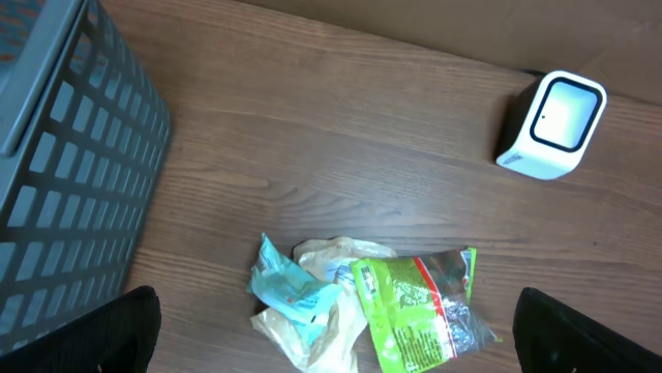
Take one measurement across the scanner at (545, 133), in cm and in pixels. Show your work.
Real size ≈ 13.9 cm
Opposite edges: (527, 175), (573, 74)
Size in pixels = sqrt((573 - 527)^2 + (175 - 74)^2) = 111 px
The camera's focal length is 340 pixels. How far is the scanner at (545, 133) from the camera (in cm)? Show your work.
Distance from the camera = focal length * real size / size in pixels = 340 * 13.9 / 111 = 42.6 cm
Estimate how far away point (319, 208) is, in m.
0.46
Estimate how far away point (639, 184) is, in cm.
50.2
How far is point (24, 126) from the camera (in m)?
0.20
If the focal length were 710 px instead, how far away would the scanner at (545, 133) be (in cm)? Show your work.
Distance from the camera = focal length * real size / size in pixels = 710 * 13.9 / 111 = 88.9 cm
